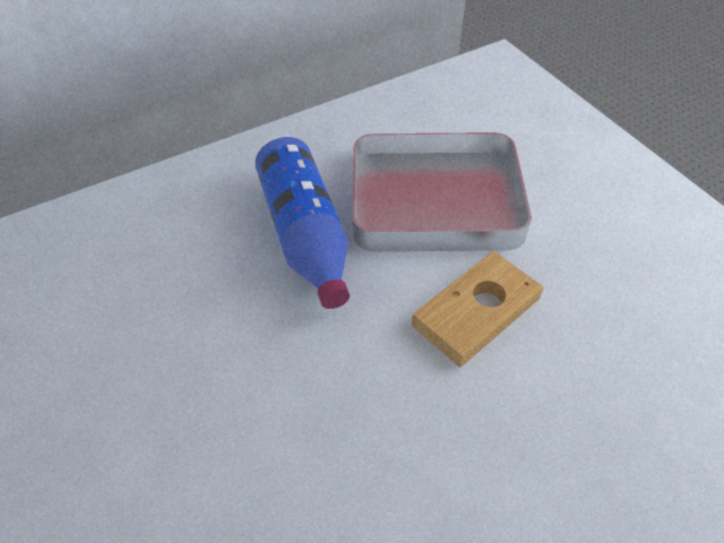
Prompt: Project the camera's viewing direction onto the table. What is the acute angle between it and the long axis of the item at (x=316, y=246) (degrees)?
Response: 17

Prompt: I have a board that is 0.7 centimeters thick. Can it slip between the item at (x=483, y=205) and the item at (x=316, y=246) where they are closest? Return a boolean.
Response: True

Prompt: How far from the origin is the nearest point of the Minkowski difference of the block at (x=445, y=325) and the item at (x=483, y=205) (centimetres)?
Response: 1.7

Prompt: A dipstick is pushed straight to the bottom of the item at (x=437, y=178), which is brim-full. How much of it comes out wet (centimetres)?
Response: 2.9

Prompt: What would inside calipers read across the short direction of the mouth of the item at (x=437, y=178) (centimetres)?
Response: 15.8

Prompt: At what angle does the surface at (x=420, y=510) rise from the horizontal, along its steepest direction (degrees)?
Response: 0

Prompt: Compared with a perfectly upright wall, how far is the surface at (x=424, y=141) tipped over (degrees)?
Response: 0

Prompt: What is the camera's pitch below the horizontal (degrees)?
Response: 51

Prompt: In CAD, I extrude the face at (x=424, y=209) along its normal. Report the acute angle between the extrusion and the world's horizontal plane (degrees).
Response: 90

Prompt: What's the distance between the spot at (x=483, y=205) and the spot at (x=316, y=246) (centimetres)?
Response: 22.5

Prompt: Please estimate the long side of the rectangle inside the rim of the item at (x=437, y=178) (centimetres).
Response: 18.9

